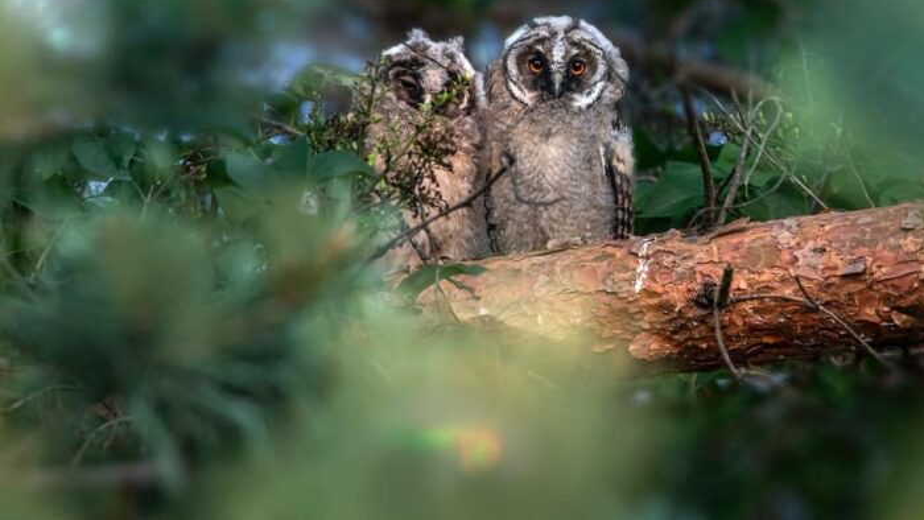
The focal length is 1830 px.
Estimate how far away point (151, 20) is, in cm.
126.7
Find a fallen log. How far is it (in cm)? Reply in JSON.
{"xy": [776, 285], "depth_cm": 168.5}
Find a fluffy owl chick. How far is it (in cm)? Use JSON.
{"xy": [557, 139], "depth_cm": 214.4}
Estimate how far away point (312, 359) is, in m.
1.144
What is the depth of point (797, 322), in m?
1.678
